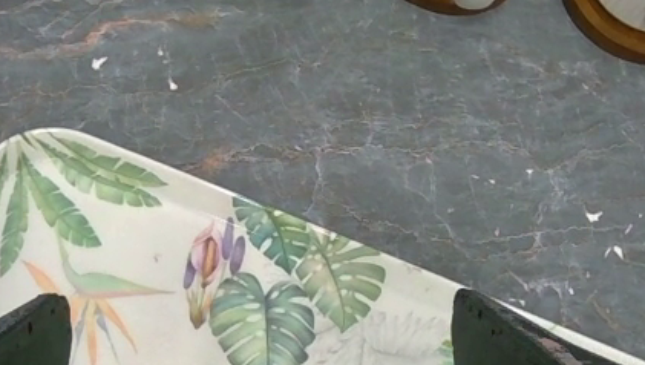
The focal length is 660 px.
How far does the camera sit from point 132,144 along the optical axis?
381 mm

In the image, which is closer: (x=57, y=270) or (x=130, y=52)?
(x=57, y=270)

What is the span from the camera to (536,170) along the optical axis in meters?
0.421

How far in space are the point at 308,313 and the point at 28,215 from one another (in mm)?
162

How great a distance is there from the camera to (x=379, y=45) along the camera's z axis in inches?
17.27

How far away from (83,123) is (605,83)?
33.7 centimetres

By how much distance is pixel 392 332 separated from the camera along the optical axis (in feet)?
1.170

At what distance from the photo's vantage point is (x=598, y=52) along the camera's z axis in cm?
46.7

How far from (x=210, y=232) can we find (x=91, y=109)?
0.347 feet

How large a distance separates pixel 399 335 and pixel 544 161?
15.1cm

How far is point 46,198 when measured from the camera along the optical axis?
35.4cm

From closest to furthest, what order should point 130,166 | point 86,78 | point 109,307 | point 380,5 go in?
point 109,307, point 130,166, point 86,78, point 380,5

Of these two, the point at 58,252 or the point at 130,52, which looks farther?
the point at 130,52

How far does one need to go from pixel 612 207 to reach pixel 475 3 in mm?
149

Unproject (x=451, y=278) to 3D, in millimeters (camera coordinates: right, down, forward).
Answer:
(72, 55, 383)

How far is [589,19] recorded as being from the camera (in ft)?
1.515

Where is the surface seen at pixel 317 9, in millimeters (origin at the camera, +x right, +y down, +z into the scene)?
(-4, -112, 442)

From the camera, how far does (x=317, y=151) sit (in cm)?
40.0

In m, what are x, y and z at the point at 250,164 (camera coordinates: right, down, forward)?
(-0.043, -0.010, 0.389)

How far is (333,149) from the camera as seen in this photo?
15.84 inches

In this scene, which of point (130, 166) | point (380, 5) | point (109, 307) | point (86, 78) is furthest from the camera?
point (380, 5)

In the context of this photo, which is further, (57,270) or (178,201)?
(178,201)

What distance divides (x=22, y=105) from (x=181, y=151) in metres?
0.098
